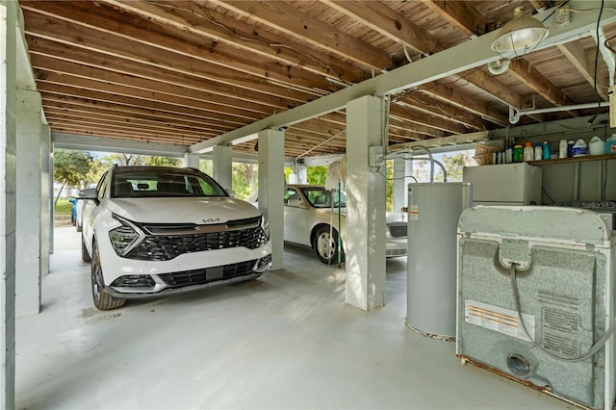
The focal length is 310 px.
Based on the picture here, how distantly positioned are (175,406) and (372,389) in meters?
1.15

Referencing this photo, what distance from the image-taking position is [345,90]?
363 cm

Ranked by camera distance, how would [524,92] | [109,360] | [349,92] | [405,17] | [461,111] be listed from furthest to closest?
[461,111] → [524,92] → [349,92] → [405,17] → [109,360]

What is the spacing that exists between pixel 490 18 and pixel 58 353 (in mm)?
4230

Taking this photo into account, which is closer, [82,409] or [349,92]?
[82,409]

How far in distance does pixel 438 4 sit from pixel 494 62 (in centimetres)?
75

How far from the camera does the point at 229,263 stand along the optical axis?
3.08m

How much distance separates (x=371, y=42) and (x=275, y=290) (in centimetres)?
293

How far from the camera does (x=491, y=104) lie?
16.1 ft

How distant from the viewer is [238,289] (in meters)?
3.80

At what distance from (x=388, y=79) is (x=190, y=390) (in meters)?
3.17

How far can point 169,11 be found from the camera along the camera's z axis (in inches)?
93.4

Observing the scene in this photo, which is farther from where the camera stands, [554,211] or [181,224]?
[181,224]

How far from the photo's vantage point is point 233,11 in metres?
2.35

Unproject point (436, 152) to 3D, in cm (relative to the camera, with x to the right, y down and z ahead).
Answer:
(314, -128, 749)

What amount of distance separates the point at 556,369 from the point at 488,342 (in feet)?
1.18

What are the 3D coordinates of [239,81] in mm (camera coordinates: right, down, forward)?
(-823, -1479, 3664)

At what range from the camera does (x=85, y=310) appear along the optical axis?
3.07 m

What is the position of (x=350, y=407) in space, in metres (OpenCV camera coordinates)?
(0.24, 1.13, 1.72)

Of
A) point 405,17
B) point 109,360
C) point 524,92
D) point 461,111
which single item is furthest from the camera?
point 461,111

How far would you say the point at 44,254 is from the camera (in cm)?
426

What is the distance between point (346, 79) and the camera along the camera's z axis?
3.43 meters

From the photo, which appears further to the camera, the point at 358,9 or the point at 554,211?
the point at 358,9
